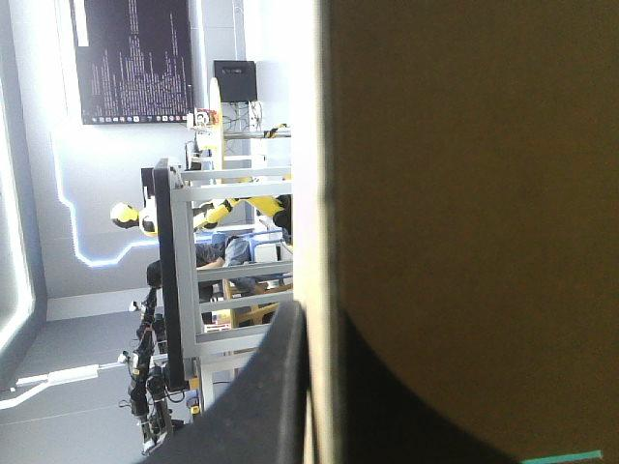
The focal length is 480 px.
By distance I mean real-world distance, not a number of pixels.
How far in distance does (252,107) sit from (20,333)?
140.66 inches

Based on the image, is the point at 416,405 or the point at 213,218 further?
the point at 213,218

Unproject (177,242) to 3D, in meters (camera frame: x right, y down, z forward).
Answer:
(-0.455, 0.121, 1.702)

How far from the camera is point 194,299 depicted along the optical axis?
179.3cm

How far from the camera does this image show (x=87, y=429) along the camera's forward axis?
4141 mm

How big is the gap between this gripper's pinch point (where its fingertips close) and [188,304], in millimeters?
1742

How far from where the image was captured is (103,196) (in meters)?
5.869

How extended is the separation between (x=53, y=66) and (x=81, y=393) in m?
3.622

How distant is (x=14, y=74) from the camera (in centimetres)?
546.3

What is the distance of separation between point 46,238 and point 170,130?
195.1cm

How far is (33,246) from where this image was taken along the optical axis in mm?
5624

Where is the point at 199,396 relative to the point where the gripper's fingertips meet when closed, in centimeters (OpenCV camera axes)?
(-47.3, 80.9, 202.2)

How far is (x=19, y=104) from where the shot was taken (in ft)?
18.160

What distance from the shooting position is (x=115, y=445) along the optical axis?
3.995m

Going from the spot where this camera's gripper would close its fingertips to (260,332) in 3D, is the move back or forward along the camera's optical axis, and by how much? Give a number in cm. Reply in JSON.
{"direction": "forward", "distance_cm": 179.4}

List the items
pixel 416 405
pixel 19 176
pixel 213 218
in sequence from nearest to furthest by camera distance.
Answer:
1. pixel 416 405
2. pixel 213 218
3. pixel 19 176

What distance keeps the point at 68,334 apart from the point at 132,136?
2405 mm

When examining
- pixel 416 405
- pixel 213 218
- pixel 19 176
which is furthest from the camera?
pixel 19 176

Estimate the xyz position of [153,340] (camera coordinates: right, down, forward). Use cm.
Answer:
(-69.5, 60.6, 219.4)

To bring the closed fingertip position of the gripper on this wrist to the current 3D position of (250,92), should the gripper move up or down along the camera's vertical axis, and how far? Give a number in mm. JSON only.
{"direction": "up", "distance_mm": 1473}

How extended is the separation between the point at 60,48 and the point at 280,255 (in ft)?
11.591

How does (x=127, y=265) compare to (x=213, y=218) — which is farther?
(x=127, y=265)

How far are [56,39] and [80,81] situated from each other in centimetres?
51.6

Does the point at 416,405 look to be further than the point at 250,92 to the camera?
No

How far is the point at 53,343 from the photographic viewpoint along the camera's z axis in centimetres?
526.6

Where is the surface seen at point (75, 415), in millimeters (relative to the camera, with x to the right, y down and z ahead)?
(-2040, 1842, 4294)

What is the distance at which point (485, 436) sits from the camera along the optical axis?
104mm
